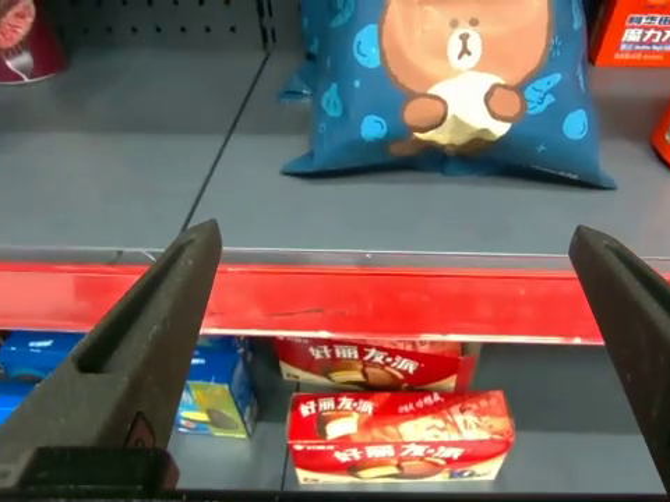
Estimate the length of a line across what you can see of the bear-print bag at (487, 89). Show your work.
Real size ≈ 15.0 cm
Endpoints: (314, 82), (588, 94)
Apparent size = √((588 - 314)² + (94 - 82)²) = 274 px
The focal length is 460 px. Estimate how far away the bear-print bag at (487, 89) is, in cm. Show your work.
Depth = focal length · real size / apparent size = 460 · 15.0 / 274 = 25.2 cm
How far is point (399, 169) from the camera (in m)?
0.288
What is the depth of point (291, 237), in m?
0.245
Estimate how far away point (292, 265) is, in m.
0.235
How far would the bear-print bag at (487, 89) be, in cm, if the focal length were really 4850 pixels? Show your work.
Depth = focal length · real size / apparent size = 4850 · 15.0 / 274 = 265.5 cm
